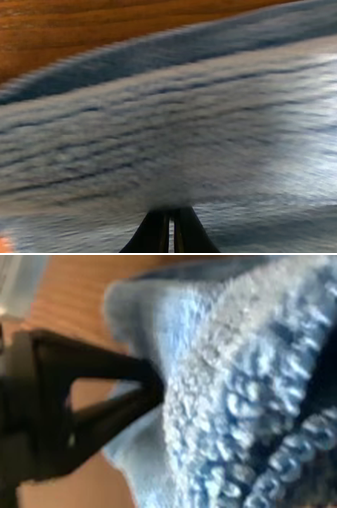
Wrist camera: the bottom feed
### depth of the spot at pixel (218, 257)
Approx. 26.7cm

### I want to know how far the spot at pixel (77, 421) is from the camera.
Approx. 27.3cm

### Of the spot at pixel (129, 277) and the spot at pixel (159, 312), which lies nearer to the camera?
The spot at pixel (159, 312)

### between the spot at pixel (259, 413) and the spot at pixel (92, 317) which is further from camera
The spot at pixel (92, 317)

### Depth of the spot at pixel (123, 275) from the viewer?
Approx. 36.3cm

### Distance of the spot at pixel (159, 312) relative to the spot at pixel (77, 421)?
Approx. 7.2cm

